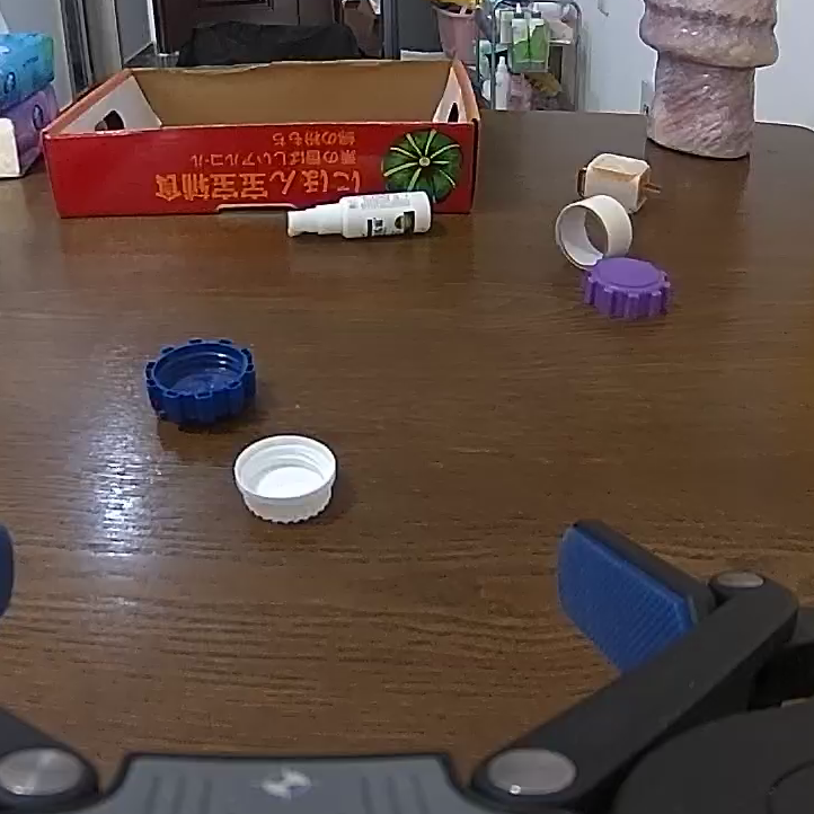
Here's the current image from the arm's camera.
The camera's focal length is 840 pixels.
Would pulling the tape roll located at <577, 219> toward the white cap located at <283, 472> mean dragging it to the left in the image?
Yes.
Using screen coordinates where y increases downward, is the dy needed to move a cursor from the tape roll to the blue cap located at <202, 381> negative or positive?
Positive.
After turning this image a quarter turn counterclockwise, is the tape roll below or above the white cap located at <283, 472>?
Above.
